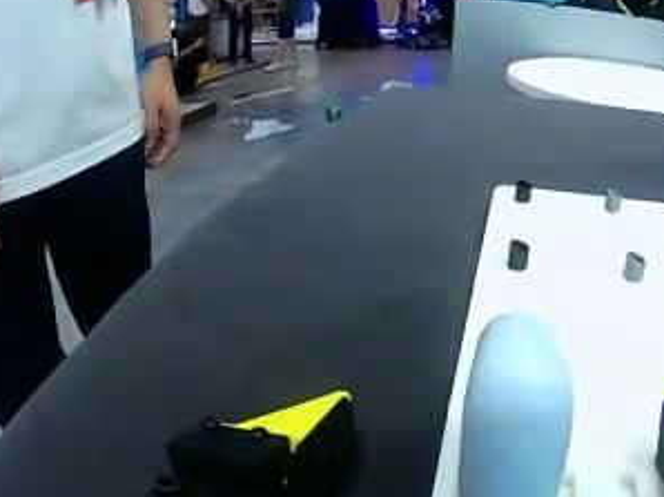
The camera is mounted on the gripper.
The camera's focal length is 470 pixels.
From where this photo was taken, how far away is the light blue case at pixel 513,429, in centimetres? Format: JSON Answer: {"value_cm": 8}
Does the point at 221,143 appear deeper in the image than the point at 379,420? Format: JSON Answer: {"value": true}
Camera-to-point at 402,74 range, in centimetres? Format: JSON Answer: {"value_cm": 400}
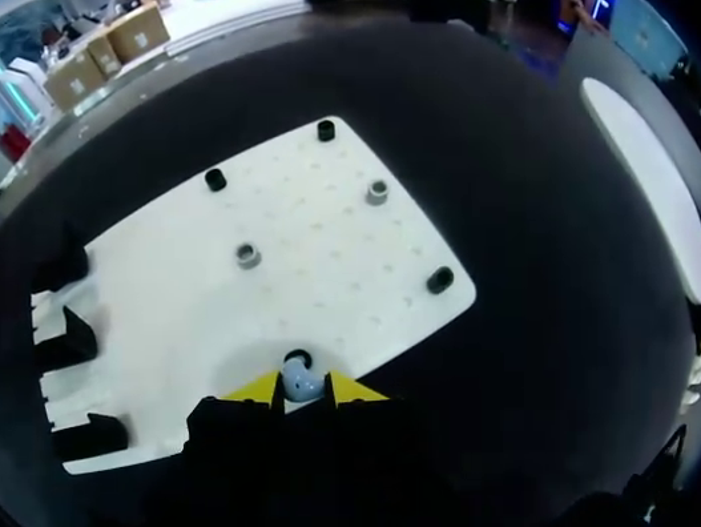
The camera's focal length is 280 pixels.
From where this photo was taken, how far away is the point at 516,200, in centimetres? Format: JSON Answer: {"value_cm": 18}
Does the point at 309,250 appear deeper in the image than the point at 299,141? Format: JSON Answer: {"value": false}
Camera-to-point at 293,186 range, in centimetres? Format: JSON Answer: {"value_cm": 16}
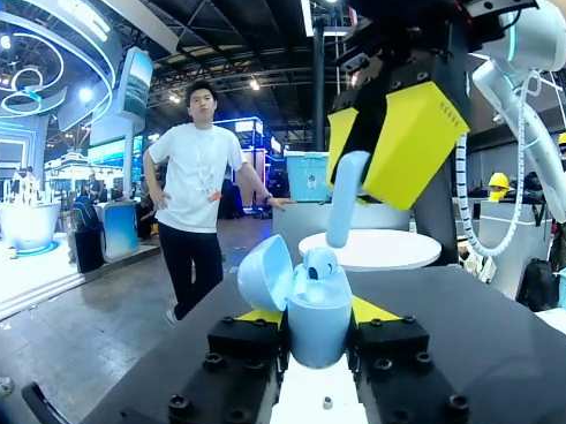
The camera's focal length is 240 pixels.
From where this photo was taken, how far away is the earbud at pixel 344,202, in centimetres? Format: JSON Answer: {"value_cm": 8}
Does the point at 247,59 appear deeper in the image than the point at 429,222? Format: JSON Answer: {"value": true}
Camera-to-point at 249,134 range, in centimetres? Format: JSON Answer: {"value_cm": 569}
